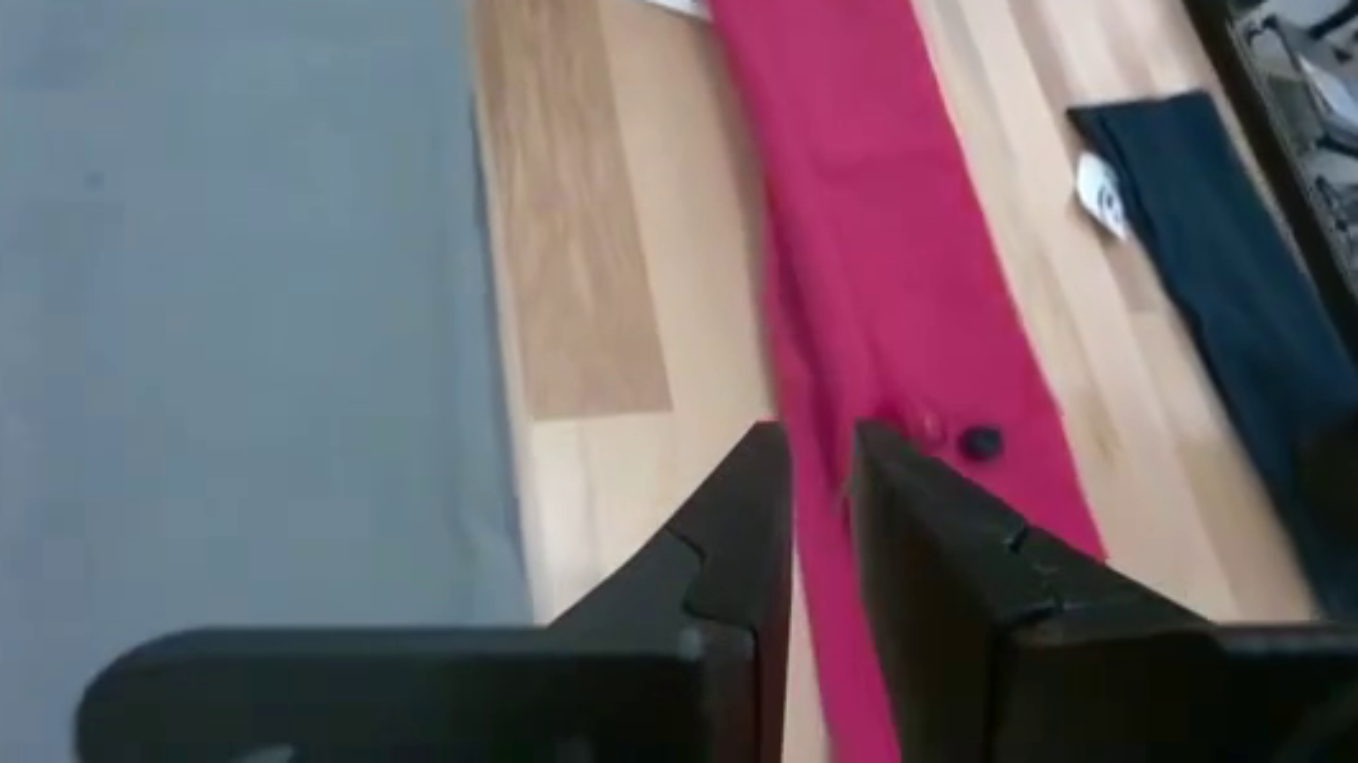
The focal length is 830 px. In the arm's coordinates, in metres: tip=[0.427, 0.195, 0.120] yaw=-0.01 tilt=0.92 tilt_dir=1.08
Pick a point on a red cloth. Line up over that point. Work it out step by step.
Red cloth: at (894, 325)
Spot straight below the gripper: (522, 559)
Error right in the image ≈ 0.132 m
Error up in the image ≈ 0.093 m
Image right, in the arm's axes = (cos(yaw), sin(yaw)) = (cos(-0.01), sin(-0.01)) = (1.000, -0.010)
Image up, in the arm's axes = (-sin(yaw), cos(yaw)) = (0.010, 1.000)
Move = error right · image right + error up · image up = 0.132 · (1.000, -0.010) + 0.093 · (0.010, 1.000) = (0.133, 0.092) m
New position = tip + move = (0.427, 0.195) + (0.133, 0.092) = (0.560, 0.287) m
Distance to move = √(0.133² + 0.092²) = 0.162 m
Lined up before moving (within 0.02 m)? 0.162 ≥ 0.02, so no
